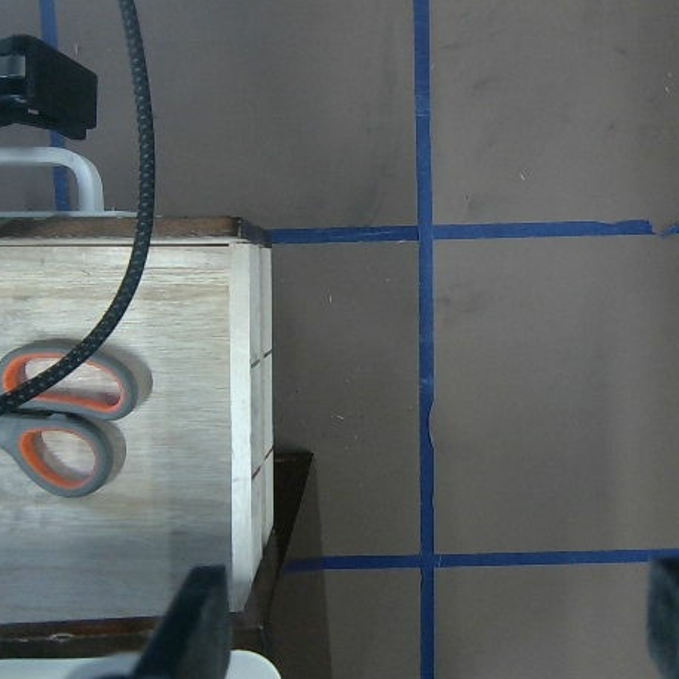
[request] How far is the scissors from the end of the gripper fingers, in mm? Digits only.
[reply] 270
